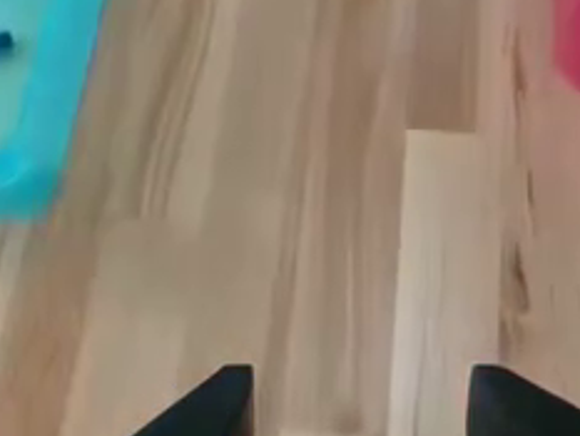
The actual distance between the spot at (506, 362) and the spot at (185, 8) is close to 23.4 cm.
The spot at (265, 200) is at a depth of 36.6 cm.
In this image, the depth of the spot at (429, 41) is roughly 39.8 cm.
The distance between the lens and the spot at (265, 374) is 33.1 cm.
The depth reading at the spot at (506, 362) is 32.8 cm.
